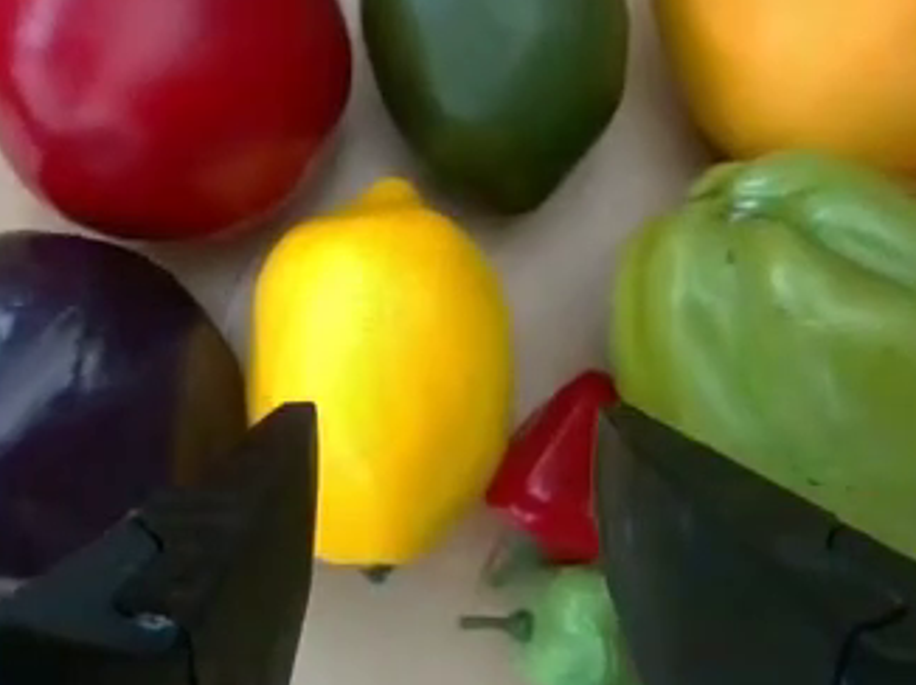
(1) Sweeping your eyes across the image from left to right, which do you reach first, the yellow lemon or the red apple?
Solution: the red apple
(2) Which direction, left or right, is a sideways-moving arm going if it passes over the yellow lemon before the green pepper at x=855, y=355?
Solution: right
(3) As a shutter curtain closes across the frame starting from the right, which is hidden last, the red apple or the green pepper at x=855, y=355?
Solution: the red apple
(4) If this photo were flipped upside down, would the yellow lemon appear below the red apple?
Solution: no
